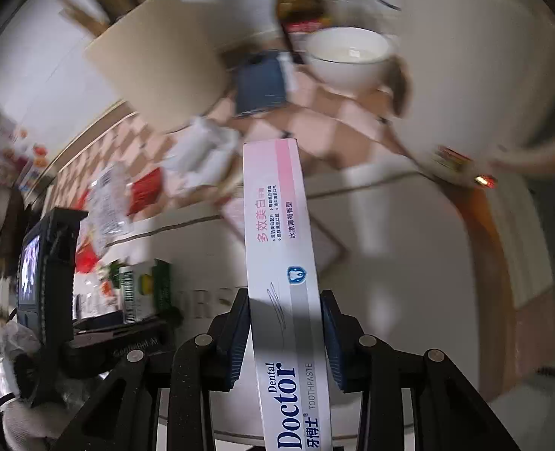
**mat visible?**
yes

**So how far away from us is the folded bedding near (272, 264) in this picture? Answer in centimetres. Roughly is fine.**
The camera can't see the folded bedding from here.

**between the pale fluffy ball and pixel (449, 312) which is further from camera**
This photo doesn't show any pale fluffy ball.

